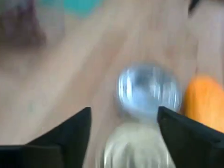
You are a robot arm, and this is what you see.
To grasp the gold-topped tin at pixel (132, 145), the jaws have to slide right.
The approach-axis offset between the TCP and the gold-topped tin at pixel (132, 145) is 5.7 cm.
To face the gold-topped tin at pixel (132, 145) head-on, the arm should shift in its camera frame down.
